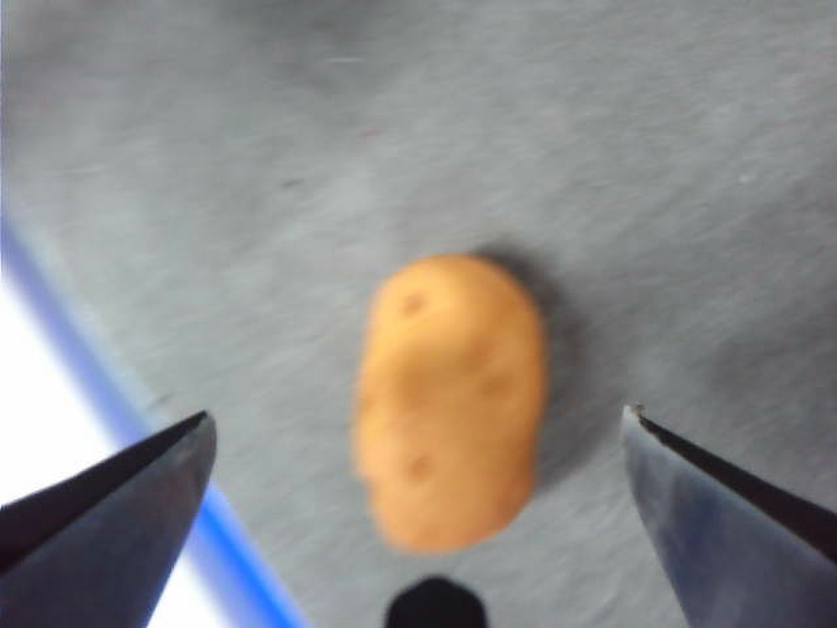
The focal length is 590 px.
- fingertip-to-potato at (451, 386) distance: 4 cm.
